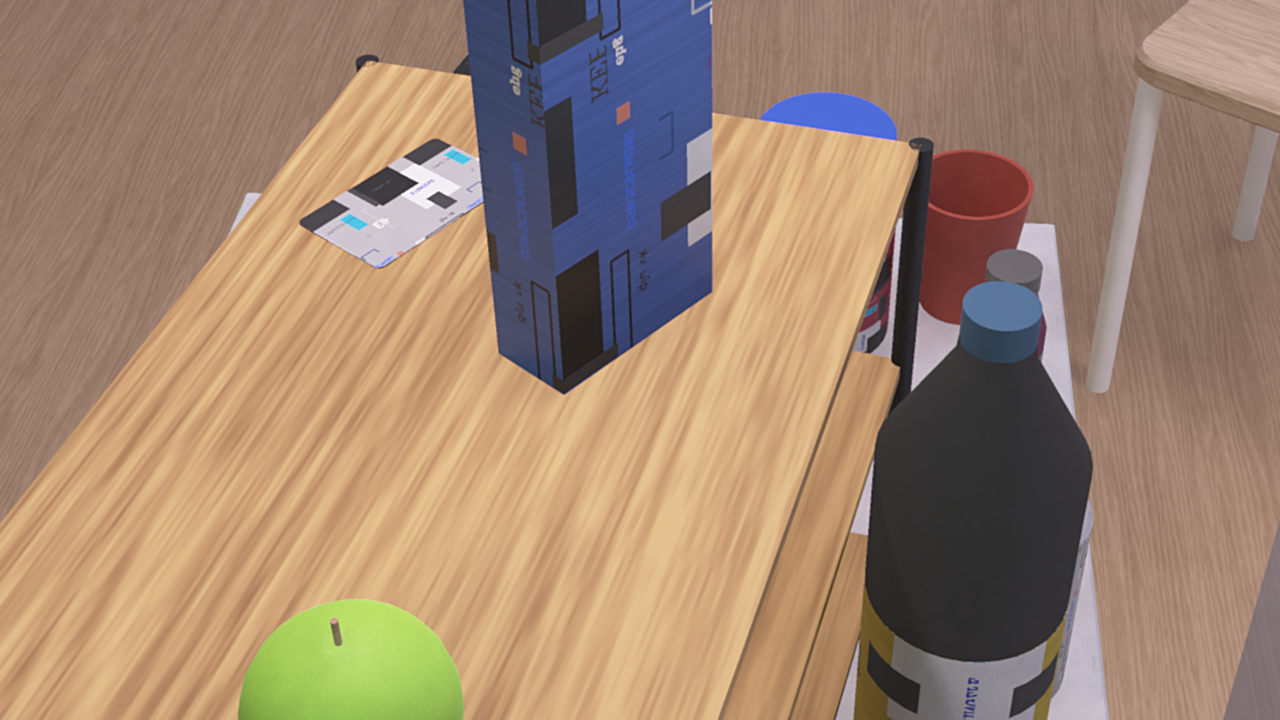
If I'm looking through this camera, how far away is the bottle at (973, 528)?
approx. 28.5 inches
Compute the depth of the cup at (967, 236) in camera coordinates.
approx. 44.2 inches
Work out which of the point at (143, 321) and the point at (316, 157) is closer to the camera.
the point at (316, 157)
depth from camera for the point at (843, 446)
approx. 35.3 inches
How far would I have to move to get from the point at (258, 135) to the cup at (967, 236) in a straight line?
approx. 68.8 inches
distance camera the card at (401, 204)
approx. 32.7 inches
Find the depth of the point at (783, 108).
approx. 43.3 inches
